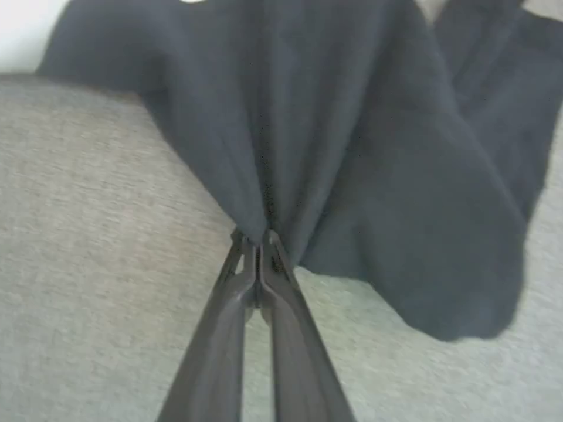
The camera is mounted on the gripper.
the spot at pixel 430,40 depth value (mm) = 123
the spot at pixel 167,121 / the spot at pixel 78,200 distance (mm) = 53
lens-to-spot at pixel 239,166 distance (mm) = 119
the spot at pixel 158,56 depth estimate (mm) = 108
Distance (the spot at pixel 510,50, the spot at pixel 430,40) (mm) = 44
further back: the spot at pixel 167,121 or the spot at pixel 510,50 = spot at pixel 510,50
